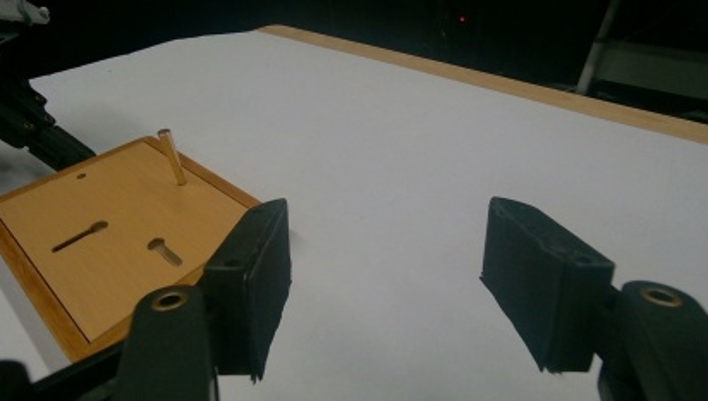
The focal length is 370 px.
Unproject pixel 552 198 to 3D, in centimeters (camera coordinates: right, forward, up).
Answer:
(14.7, 27.4, 0.1)

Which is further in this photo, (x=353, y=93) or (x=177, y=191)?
(x=353, y=93)

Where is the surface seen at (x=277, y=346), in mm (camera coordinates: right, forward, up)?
(-38, 187, -73)

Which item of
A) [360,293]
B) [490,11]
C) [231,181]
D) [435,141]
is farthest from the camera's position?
[490,11]

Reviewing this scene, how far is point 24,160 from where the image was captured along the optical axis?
0.316 meters

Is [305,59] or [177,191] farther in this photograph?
[305,59]

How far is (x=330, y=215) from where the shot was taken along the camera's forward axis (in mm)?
260

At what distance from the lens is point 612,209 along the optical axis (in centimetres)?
26.5

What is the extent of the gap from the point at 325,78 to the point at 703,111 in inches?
61.46

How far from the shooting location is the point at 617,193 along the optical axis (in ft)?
0.911

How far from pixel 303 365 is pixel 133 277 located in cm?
10.2

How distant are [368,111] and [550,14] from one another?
141.8cm

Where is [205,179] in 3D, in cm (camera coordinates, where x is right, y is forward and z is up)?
(-10.4, 26.1, 1.4)

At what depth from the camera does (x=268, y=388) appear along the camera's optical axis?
0.562 feet

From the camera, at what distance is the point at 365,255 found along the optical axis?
232 mm

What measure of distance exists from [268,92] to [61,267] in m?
0.274

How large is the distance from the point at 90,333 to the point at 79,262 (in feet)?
0.167

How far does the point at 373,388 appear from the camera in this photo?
0.560 ft

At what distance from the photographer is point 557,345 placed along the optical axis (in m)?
0.072

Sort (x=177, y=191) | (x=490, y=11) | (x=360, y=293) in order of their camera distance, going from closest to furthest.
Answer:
(x=360, y=293) < (x=177, y=191) < (x=490, y=11)

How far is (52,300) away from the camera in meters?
0.189

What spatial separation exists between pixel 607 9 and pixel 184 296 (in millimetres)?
1703
